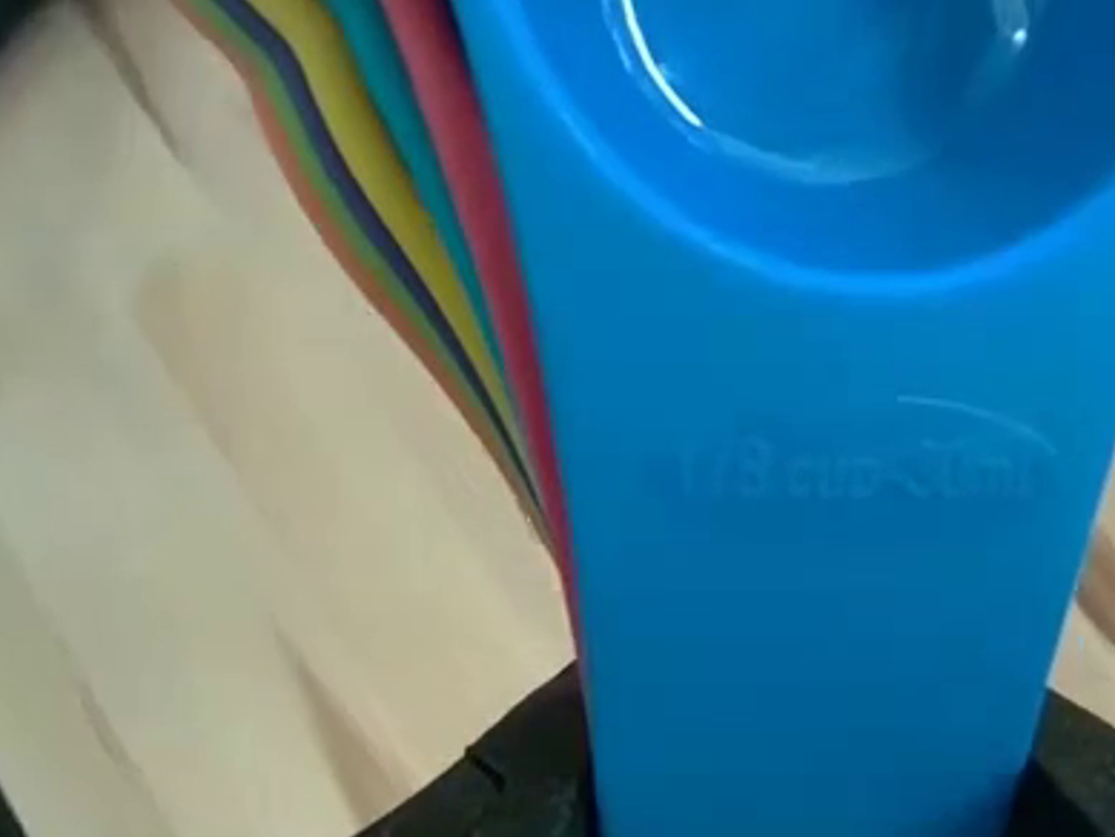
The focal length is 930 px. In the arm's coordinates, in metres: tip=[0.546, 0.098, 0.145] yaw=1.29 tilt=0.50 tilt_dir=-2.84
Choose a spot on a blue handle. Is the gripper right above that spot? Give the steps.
Blue handle: at (846, 290)
Where the gripper would land: (773, 670)
Gap right in the picture: about 0.015 m
Gap up in the picture: about 0.029 m
Picture right, in the arm's axes = (cos(yaw), sin(yaw)) = (cos(1.29), sin(1.29)) = (0.277, 0.961)
Picture up, in the arm's axes = (-sin(yaw), cos(yaw)) = (-0.961, 0.277)
Move = gap right * picture right + gap up * picture up = 0.015 * (0.277, 0.961) + 0.029 * (-0.961, 0.277) = (-0.024, 0.022) m
Goal = tip + move = (0.546, 0.098) + (-0.024, 0.022) = (0.522, 0.120) m
Length of the move = sqrt((-0.024)^2 + 0.022^2) = 0.033 m
Lined up (within 0.02 m)? 0.033 >= 0.02, so no
